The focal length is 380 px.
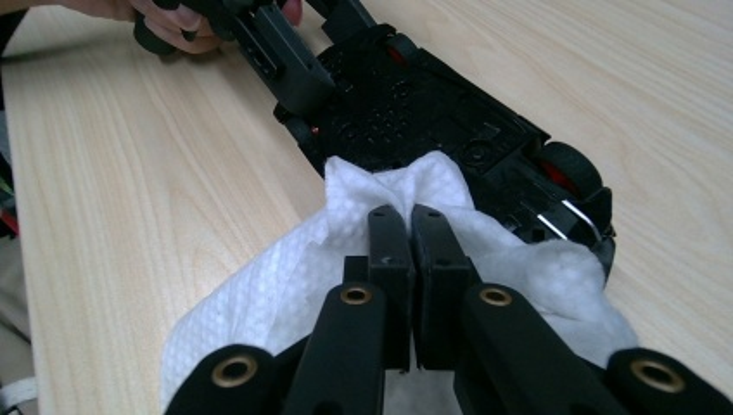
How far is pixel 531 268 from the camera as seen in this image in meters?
0.086

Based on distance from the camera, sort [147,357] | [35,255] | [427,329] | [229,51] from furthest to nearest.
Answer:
[229,51] → [35,255] → [147,357] → [427,329]

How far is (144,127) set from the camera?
0.679ft

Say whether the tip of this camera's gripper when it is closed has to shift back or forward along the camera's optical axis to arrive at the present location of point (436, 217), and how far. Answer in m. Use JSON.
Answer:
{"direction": "back", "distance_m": 0.023}

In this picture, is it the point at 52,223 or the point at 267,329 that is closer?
the point at 267,329

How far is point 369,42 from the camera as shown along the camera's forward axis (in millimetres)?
167

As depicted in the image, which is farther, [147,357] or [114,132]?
[114,132]

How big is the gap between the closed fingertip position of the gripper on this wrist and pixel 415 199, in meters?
0.016

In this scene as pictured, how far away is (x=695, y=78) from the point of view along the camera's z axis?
0.616ft

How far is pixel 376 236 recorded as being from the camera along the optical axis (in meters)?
0.082

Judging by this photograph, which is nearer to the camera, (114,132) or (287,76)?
(287,76)

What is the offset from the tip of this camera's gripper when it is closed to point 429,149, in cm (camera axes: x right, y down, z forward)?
(1.5, -2.8, 2.6)

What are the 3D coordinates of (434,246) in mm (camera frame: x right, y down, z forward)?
(14, 8, 77)

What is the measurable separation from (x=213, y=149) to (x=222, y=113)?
0.089 feet

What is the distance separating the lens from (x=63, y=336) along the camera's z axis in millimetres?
144

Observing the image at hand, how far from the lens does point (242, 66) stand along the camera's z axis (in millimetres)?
229

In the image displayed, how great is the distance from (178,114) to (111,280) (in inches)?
3.89

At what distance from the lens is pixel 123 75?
9.31 inches

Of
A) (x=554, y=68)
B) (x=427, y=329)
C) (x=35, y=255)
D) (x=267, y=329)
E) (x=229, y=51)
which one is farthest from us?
(x=229, y=51)

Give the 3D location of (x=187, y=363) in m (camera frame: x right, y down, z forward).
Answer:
(-0.050, 0.044, 0.105)

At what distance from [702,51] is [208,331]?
0.268 metres

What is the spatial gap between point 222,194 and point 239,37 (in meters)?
0.069

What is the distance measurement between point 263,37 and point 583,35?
0.181 metres

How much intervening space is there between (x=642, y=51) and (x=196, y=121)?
246 mm

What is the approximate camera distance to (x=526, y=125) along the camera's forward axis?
0.387 feet

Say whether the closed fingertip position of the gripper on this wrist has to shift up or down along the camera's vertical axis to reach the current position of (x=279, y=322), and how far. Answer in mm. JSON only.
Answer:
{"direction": "down", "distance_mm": 21}

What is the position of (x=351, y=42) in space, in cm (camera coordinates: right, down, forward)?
(-0.6, -7.5, 17.1)
